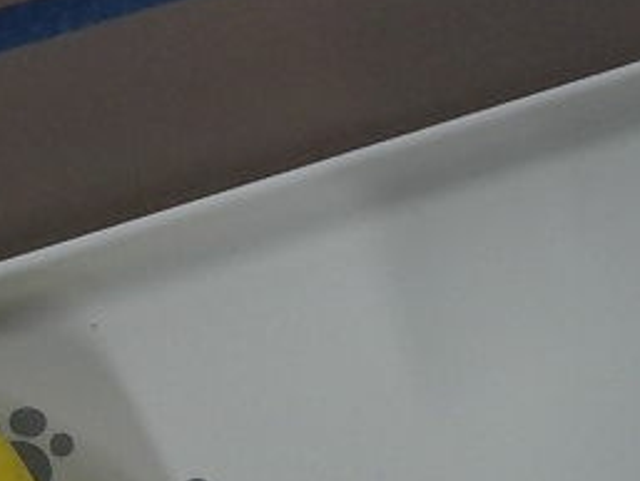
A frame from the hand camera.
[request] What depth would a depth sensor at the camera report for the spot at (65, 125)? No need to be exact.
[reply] 258mm
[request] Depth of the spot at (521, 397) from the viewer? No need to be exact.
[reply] 250mm
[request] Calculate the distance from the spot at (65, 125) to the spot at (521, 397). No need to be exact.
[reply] 116mm
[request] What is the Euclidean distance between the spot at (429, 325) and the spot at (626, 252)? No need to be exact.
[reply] 47mm
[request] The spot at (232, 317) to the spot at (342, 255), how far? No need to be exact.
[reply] 27mm
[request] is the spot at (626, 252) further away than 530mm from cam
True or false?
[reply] false
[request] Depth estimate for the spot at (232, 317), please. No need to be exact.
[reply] 251mm
